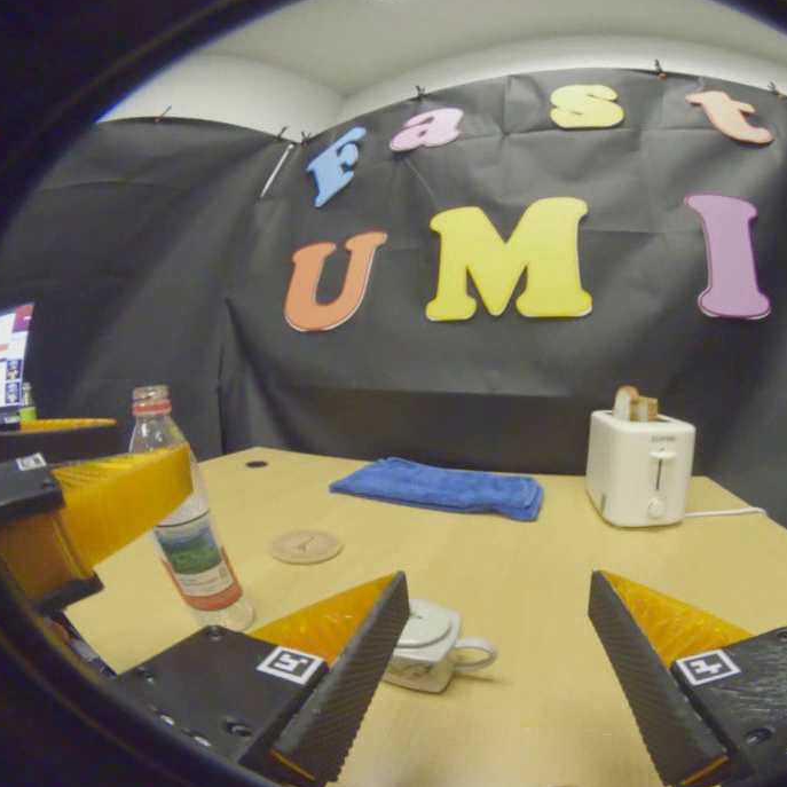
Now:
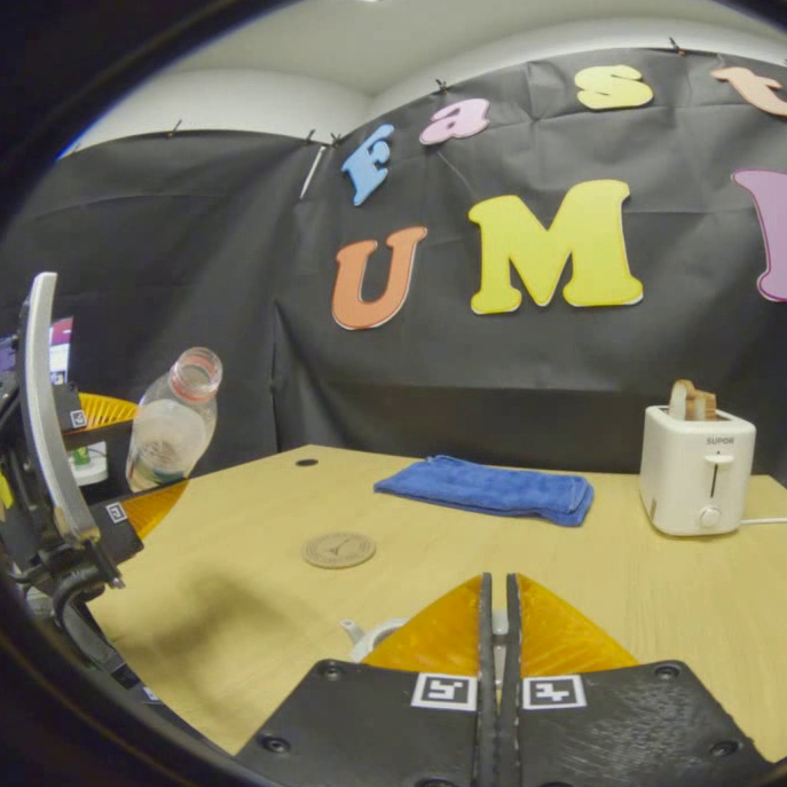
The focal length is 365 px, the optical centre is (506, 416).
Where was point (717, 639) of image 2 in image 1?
hidden
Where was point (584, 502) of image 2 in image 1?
[537, 499]
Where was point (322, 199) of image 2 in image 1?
[283, 199]
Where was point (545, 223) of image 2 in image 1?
[504, 236]
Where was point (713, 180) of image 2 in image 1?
[667, 202]
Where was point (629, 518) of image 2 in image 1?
[580, 513]
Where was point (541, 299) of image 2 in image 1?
[494, 308]
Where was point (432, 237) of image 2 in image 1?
[391, 243]
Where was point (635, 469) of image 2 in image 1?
[580, 470]
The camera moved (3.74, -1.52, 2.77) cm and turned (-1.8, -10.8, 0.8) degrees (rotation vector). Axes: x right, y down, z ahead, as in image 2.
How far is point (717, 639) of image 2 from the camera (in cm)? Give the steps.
In image 1: hidden, so can't triangulate
Depth by eye: about 20.7 cm
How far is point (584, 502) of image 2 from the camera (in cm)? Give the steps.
In image 1: (537, 499)
Lens distortion: too large to triangulate
Depth by eye: about 52.0 cm
